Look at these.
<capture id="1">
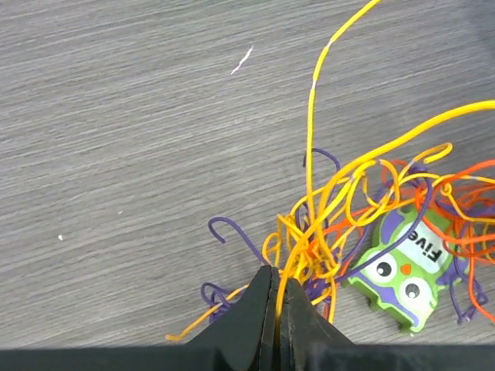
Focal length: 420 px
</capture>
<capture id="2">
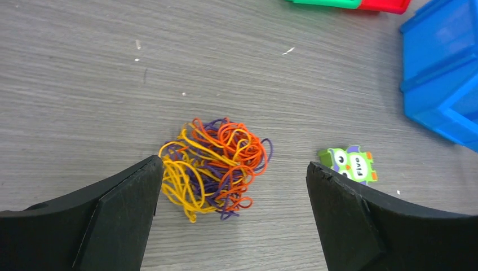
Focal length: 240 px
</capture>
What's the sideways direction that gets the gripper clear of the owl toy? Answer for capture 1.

left

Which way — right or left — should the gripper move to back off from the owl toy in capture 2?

left

